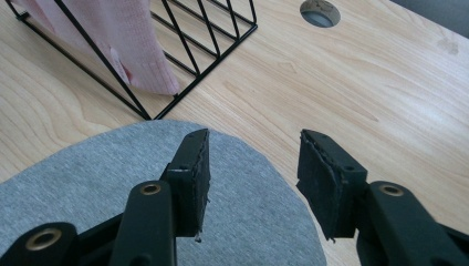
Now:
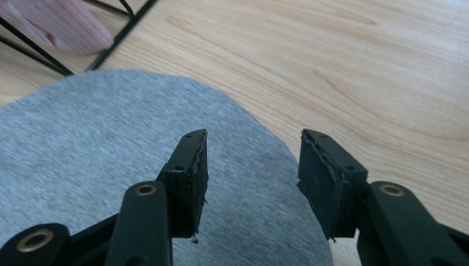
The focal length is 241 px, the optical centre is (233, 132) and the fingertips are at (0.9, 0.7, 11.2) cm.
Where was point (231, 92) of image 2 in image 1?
[268, 155]
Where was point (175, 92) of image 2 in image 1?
[228, 149]
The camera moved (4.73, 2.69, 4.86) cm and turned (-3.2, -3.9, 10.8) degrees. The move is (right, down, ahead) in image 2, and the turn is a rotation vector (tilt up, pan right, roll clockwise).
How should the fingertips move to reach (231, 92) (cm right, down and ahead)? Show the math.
Same point in image 1: (268, 155)
Lens distortion: small
Corrected for the turn = (268, 155) rotated by (3.2, 3.9, -10.8) degrees = (287, 133)
Parallax in x = 287 - 231 = 56 px
Pixels from centre = 287 - 233 = 54 px
Depth = (focal length * move right - pixels from centre * move ahead) / parallax = (241 * 4.73 - 54 * 4.86) / 56 = (1139.93 - 262.44) / 56 = 877.49 / 56 = 15.7 cm
Right of the camera = (x - centre x) * depth / focal length = (231 - 233) * 15.7 / 241 = -0.1 cm
Down from the camera = (y - centre y) * depth / focal length = (92 - 132) * 15.7 / 241 = -2.6 cm
Offset = (right, down, depth) - fingertips = (-0.1, -2.6, 15.7) - (0.9, 0.7, 11.2) = (-1.0, -3.3, 4.5) cm
Between the fingers? no
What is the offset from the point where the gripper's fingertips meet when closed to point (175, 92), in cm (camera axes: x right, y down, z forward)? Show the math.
Same point in image 1: (228, 149)
Lens distortion: small
Corrected for the turn = (228, 149) rotated by (3.2, 3.9, -10.8) degrees = (246, 135)
Parallax in x = 246 - 175 = 71 px
Pixels from centre = 246 - 233 = 13 px
Depth = (focal length * move right - pixels from centre * move ahead) / parallax = (241 * 4.73 - 13 * 4.86) / 71 = (1139.93 - 63.18) / 71 = 1076.75 / 71 = 15.2 cm
Right of the camera = (x - centre x) * depth / focal length = (175 - 233) * 15.2 / 241 = -3.7 cm
Down from the camera = (y - centre y) * depth / focal length = (92 - 132) * 15.2 / 241 = -2.5 cm
Offset = (right, down, depth) - fingertips = (-3.7, -2.5, 15.2) - (0.9, 0.7, 11.2) = (-4.6, -3.2, 4.0) cm
Between the fingers? no
